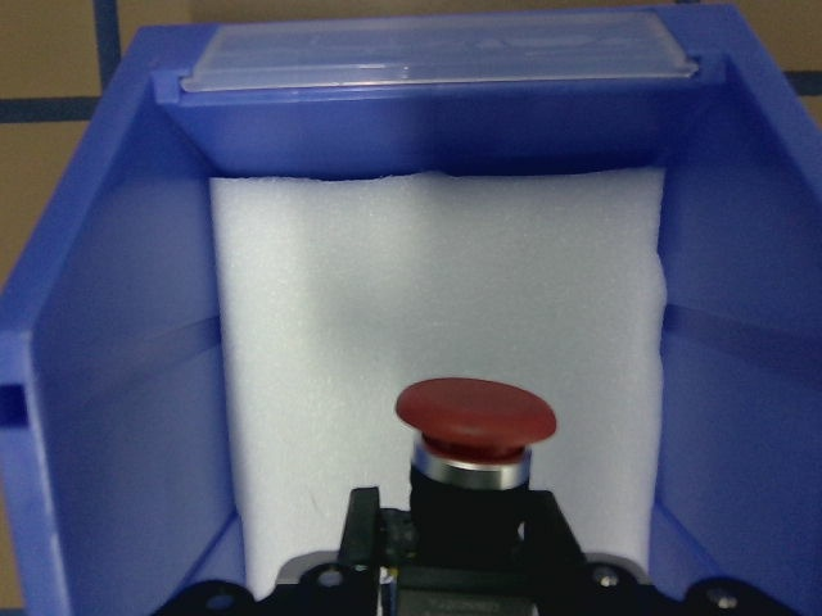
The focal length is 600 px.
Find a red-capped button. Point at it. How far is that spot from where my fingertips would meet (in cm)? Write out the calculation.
Where the fingertips would meet: pixel (460, 523), depth ≈ 16.0 cm
Red-capped button: pixel (475, 420), depth ≈ 12.8 cm
Forward = object depth - fingertip depth = 12.8 - 16.0 = -3.2 cm
Right of the fingertips ≈ 0.1 cm
Down from the fingertips ≈ -3.4 cm
Straight-line distance = sqrt(forward^2 + right^2 + down^2) = sqrt((-3.2)^2 + 0.1^2 + (-3.4)^2) = 4.7 cm
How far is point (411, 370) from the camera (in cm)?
23.4
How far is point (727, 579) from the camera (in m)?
0.11
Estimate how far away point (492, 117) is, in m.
0.20
